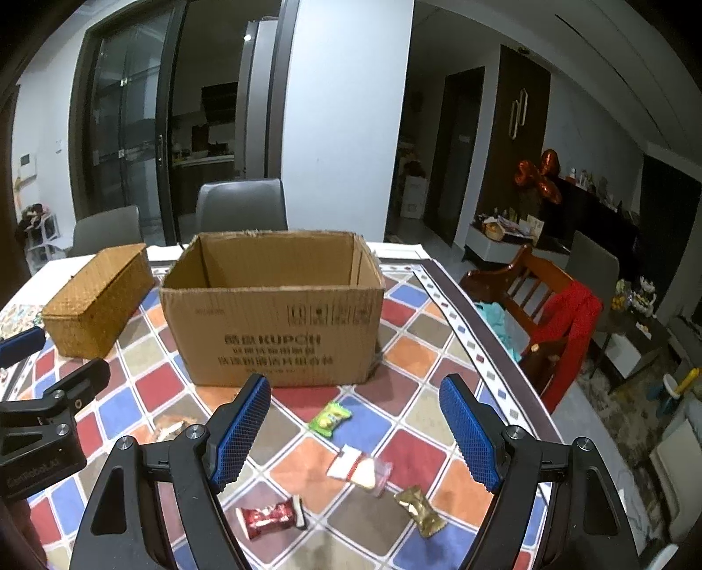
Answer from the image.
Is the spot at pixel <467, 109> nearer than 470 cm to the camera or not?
yes
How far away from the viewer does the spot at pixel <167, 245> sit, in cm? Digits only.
143.4
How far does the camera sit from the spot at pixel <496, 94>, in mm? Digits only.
1636
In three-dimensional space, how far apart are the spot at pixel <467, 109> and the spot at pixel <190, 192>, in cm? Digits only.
351.2
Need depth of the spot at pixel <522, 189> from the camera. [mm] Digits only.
2138
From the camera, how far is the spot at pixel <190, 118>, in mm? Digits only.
2504
